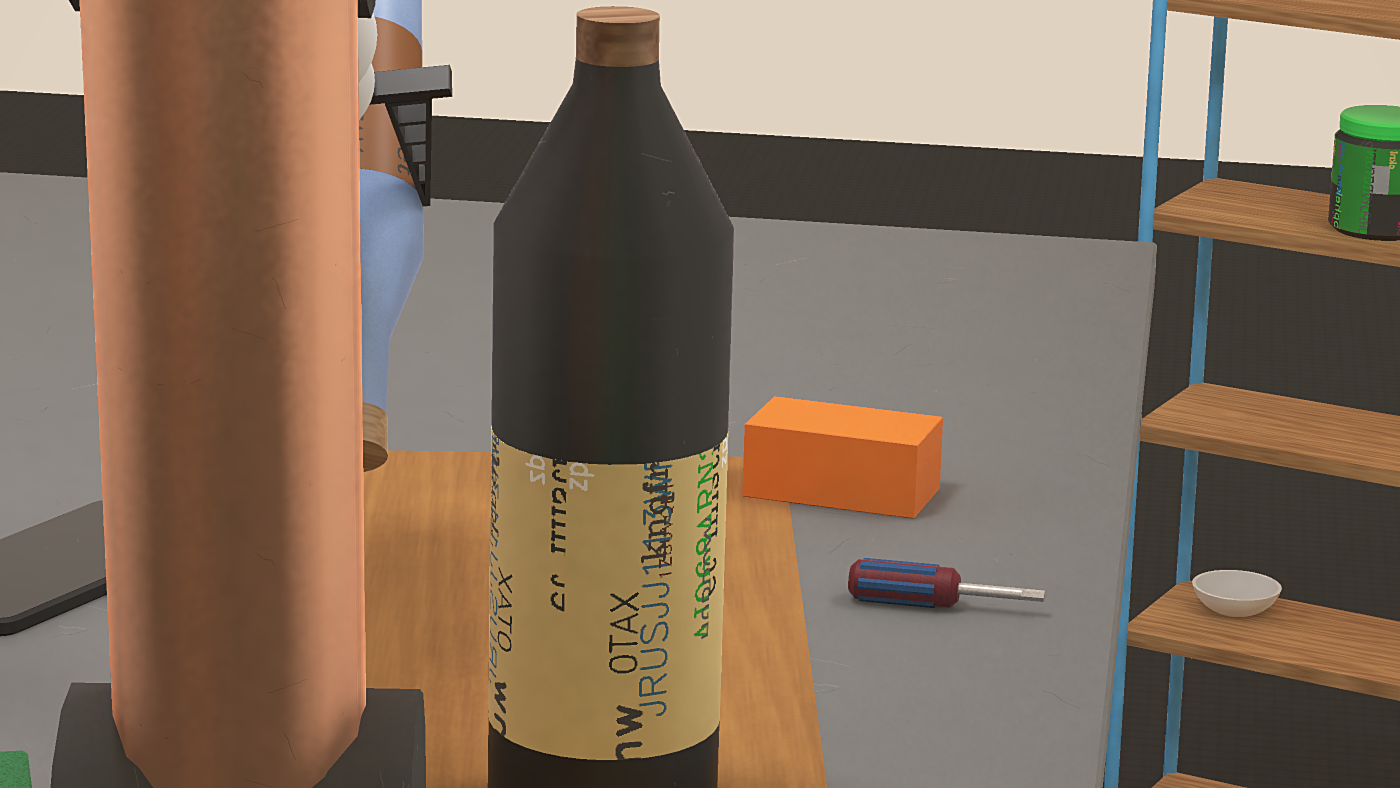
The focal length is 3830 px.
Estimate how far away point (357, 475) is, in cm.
111.3
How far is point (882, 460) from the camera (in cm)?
180.4
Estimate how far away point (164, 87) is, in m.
1.027
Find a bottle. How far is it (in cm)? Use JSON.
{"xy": [609, 437], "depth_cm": 137.8}
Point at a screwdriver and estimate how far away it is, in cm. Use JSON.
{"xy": [921, 584], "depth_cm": 168.6}
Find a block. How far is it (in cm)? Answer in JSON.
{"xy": [842, 457], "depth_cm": 181.0}
